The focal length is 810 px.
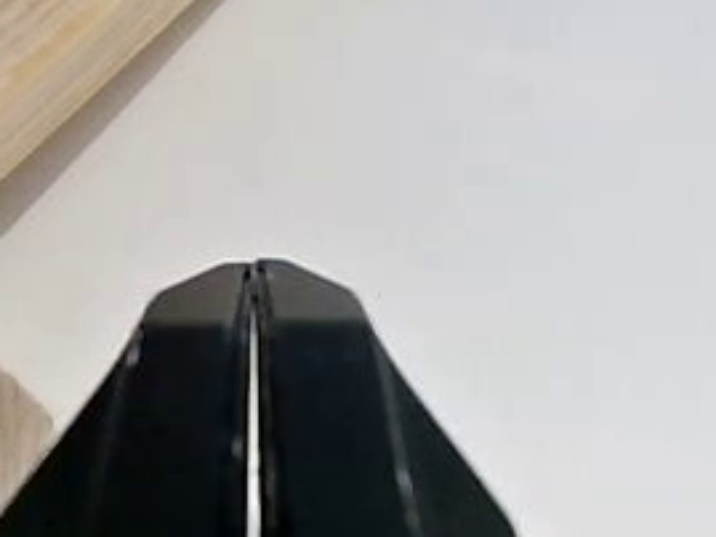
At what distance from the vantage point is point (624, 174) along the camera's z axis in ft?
0.600

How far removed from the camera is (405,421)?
73mm

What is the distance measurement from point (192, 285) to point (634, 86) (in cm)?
14.3

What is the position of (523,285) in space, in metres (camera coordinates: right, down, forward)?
(0.032, 0.003, 0.165)

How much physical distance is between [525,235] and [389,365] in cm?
9.9

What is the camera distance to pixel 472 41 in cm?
20.4

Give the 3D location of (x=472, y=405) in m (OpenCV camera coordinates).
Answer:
(0.020, 0.024, 0.149)

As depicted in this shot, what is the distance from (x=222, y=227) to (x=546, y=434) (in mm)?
74

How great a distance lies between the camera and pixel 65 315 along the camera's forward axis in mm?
151

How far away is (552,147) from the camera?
185mm

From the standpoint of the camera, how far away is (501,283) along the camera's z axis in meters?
0.164

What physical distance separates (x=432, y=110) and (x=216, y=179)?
0.054m

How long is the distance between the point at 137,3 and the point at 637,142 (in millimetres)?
115

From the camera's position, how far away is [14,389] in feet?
0.399

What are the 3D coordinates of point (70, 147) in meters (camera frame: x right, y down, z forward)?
(-0.065, -0.027, 0.174)

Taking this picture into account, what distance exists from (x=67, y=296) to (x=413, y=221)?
7.2 centimetres

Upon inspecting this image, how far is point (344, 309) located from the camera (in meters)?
0.085

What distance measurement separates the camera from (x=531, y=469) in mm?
144
